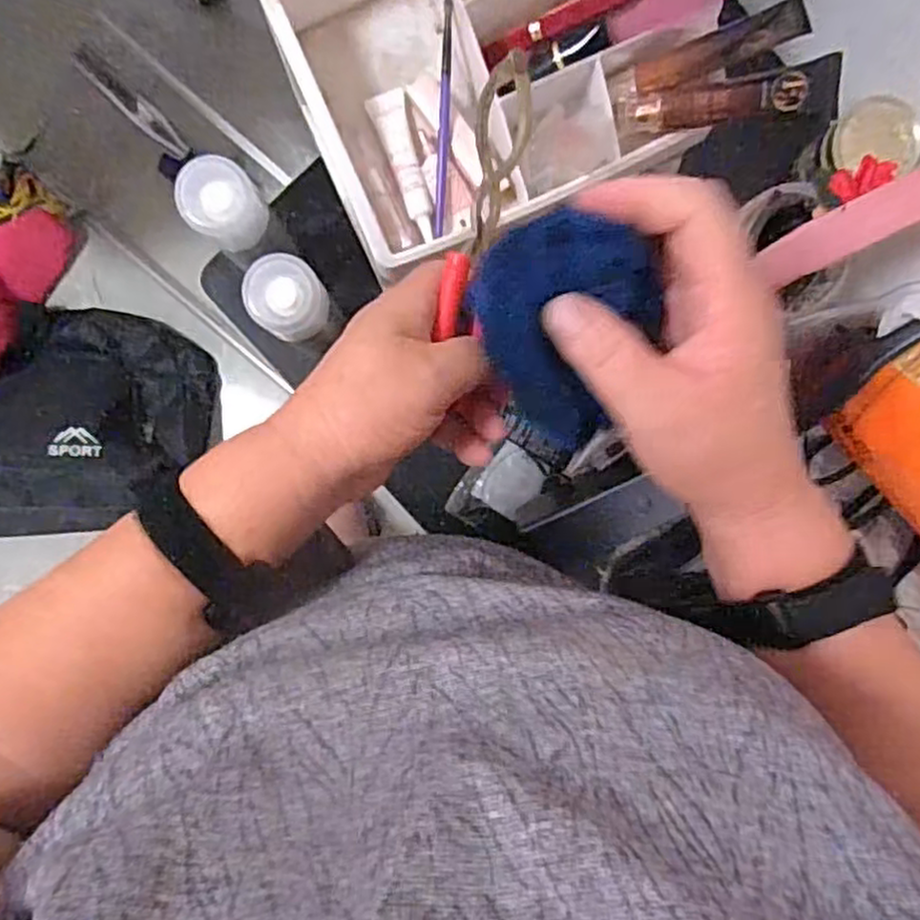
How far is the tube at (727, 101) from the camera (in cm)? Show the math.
Edge pixels: (617, 124), (840, 80)
Actual span ≈ 13.2 cm
Span in the image = √((840 − 617)² + (124 − 80)²) = 227 px
Focal length ≈ 710 px
Distance from the camera = focal length × actual span ÷ span in the image = 710 × 13.2 ÷ 227 = 41.3 cm
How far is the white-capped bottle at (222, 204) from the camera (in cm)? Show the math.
Edge pixels: (182, 165), (260, 242)
Actual span ≈ 6.6 cm
Span in the image = √((260 − 182)² + (242 − 165)²) = 110 px
Distance from the camera = focal length × actual span ÷ span in the image = 710 × 6.6 ÷ 110 = 42.6 cm
